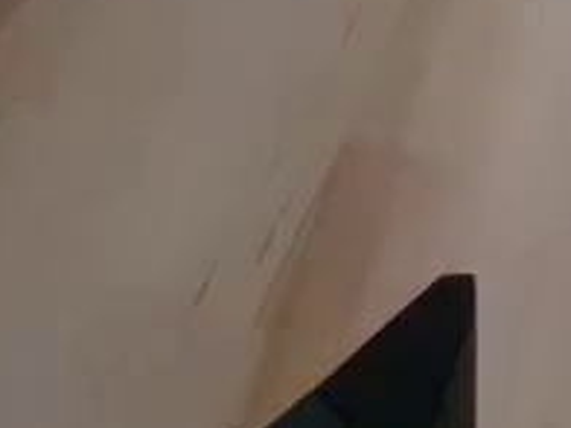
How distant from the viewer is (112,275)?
0.26 meters

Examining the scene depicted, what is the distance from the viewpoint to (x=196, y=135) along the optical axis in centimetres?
29.0

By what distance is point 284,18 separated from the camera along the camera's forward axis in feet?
1.05

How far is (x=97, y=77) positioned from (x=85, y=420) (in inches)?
4.31

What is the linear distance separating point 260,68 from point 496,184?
8.4 centimetres

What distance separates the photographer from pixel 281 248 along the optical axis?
269 millimetres

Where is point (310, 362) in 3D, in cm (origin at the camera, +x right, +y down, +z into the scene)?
(0.7, 3.8, 25.0)

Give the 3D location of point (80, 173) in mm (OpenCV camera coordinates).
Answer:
(-55, -12, 279)

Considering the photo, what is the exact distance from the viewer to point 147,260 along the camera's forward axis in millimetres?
264

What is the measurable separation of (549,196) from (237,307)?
0.335 ft

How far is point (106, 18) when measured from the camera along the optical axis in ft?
1.03

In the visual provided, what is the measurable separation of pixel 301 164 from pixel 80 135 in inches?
2.48

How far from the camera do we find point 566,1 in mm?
340

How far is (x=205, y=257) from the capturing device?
0.27 metres

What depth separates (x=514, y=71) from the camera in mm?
317

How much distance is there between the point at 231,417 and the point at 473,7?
6.90 inches

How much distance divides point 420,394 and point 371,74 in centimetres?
24.4

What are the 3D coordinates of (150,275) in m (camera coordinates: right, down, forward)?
(-0.034, 0.016, 0.261)
